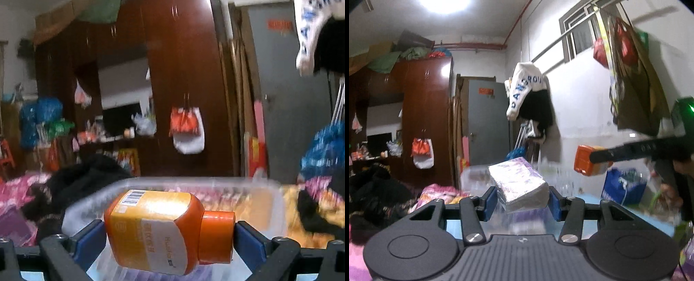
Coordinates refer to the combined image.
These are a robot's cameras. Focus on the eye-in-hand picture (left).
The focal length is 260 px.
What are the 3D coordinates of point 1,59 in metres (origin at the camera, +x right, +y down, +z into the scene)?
(-2.575, -1.296, 3.133)

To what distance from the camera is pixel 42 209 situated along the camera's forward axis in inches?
47.39

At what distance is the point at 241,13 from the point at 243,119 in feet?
4.10

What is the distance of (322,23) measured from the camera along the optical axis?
3.081ft

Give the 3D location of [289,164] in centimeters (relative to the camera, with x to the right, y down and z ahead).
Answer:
(122.2, 22.9, 247.3)

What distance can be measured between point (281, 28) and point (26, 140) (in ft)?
10.99

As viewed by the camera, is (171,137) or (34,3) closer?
(171,137)

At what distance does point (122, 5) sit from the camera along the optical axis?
2650 mm

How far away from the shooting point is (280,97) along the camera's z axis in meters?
2.45

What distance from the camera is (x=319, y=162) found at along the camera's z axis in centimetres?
132.7

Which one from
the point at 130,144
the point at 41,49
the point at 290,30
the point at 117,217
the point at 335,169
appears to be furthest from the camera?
the point at 41,49

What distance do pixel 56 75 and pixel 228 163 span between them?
2.53 metres

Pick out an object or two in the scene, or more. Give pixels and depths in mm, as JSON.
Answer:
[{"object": "orange bottle", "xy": [164, 231], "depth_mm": 127}]

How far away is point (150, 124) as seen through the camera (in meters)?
2.86

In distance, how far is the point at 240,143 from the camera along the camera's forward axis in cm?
258.4

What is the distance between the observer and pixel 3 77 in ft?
10.42

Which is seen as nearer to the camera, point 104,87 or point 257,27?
point 257,27

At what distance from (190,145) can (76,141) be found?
154.8 cm
